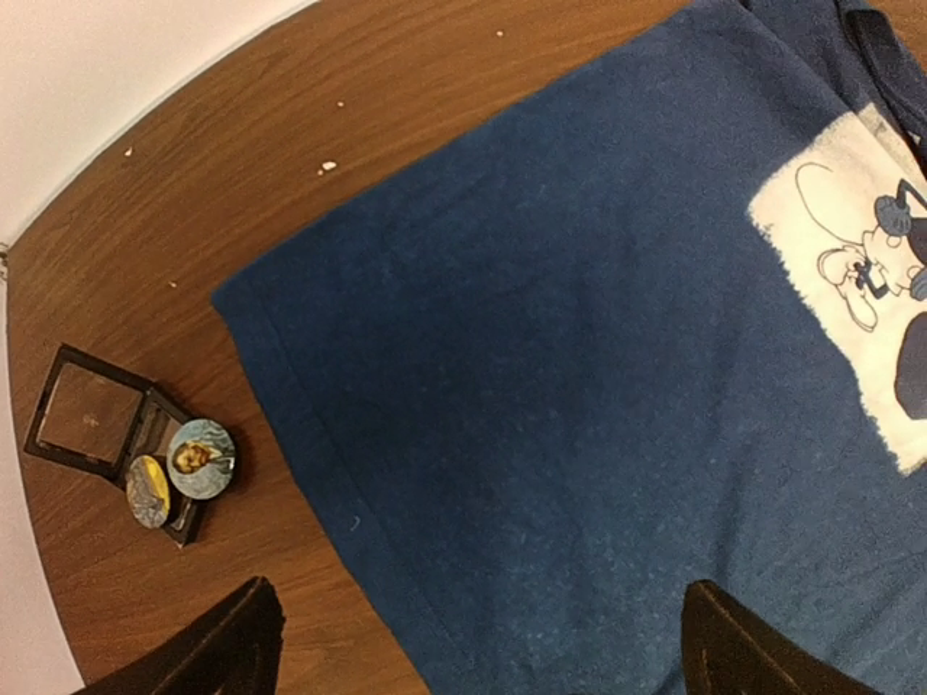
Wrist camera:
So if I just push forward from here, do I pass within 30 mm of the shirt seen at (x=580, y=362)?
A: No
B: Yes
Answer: A
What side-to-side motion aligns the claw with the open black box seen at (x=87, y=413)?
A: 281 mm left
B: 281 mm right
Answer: A
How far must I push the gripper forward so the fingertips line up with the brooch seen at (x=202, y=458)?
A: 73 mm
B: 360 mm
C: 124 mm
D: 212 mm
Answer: C
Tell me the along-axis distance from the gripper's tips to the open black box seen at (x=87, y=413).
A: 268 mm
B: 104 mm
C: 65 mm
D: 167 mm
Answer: D
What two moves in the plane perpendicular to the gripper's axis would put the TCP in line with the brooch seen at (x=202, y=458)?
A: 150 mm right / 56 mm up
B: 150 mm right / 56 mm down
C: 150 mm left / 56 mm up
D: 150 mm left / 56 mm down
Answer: D
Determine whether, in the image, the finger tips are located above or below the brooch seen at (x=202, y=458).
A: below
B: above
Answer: A
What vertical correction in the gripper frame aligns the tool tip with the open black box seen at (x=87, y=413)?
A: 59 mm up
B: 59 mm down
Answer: B
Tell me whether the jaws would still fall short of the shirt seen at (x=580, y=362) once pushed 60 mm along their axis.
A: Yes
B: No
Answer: A
